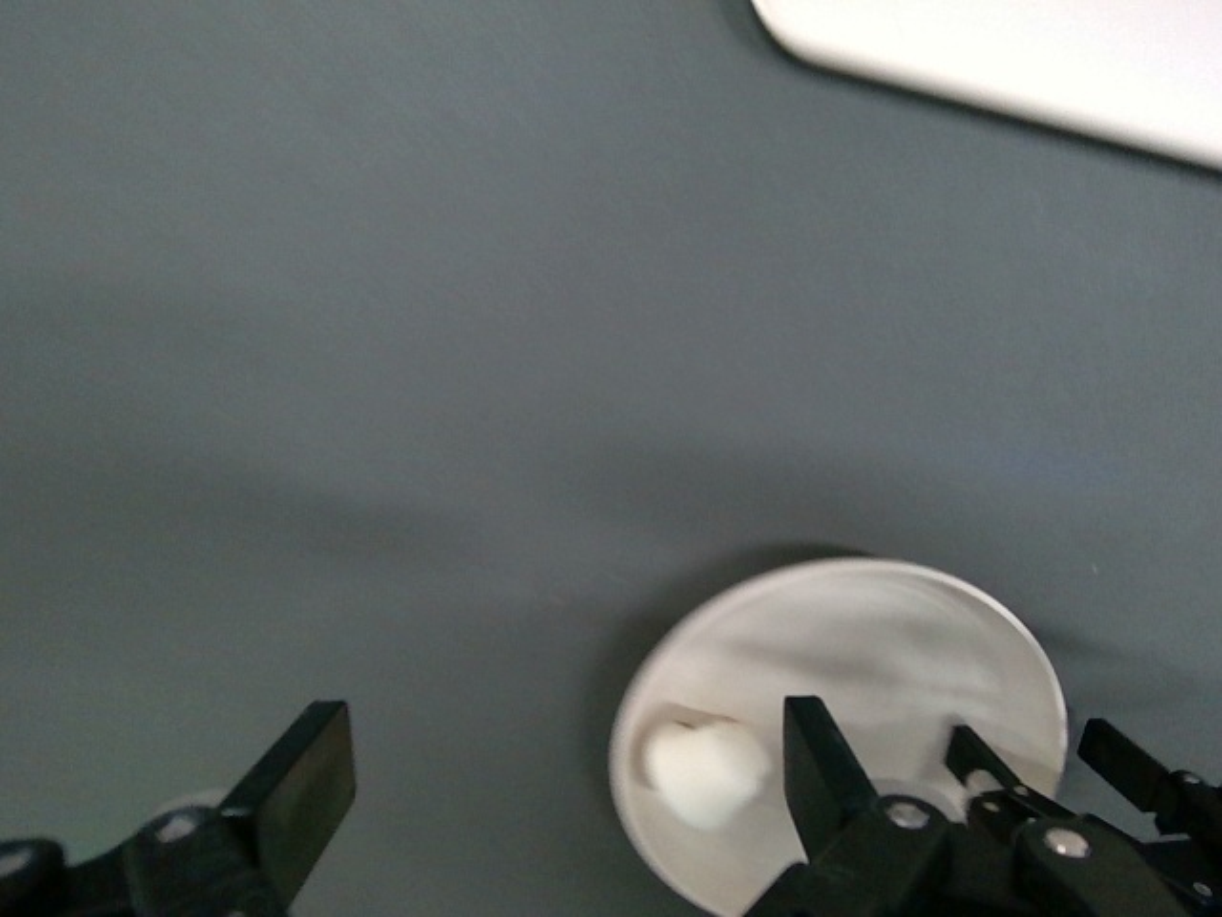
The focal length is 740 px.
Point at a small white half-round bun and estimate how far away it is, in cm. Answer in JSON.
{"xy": [707, 768], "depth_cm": 34.4}
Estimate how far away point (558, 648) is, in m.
0.339
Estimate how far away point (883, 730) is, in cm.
34.4
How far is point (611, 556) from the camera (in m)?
0.325
